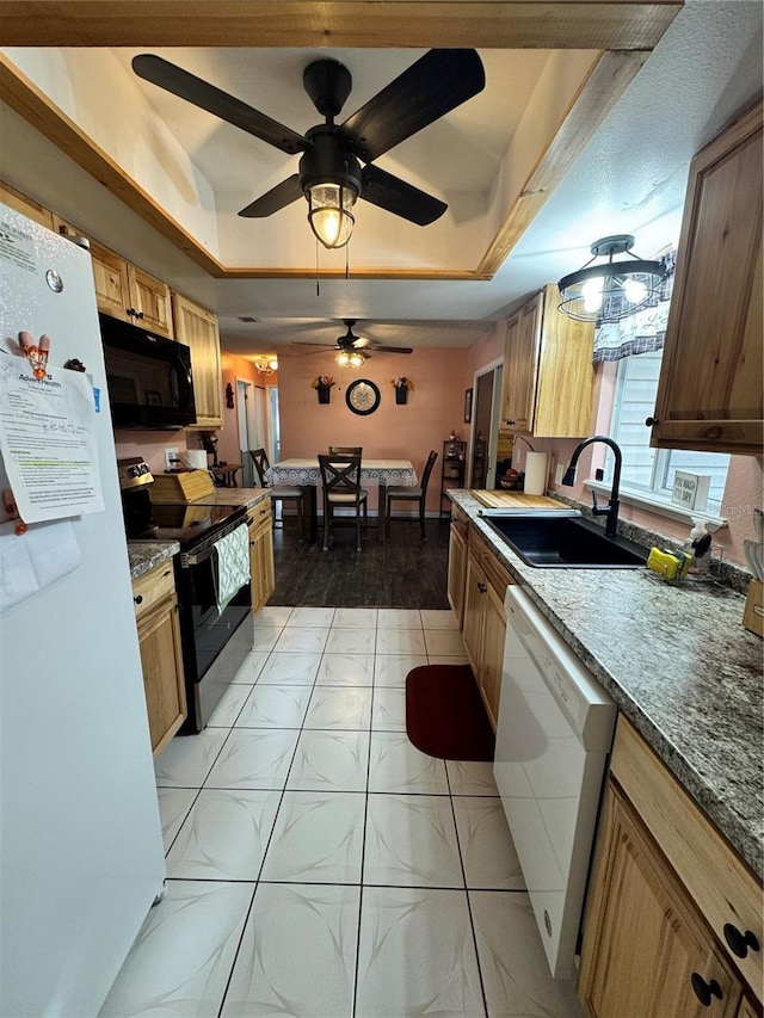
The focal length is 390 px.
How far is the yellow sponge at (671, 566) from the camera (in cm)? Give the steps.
Edge pixels: (646, 561), (688, 569)
Actual span ≈ 14.0 cm
Apparent span = √((688 - 646)² + (569 - 561)²) = 43 px
Distance from the camera = focal length · actual span / apparent span = 390 · 14.0 / 43 = 127.0 cm
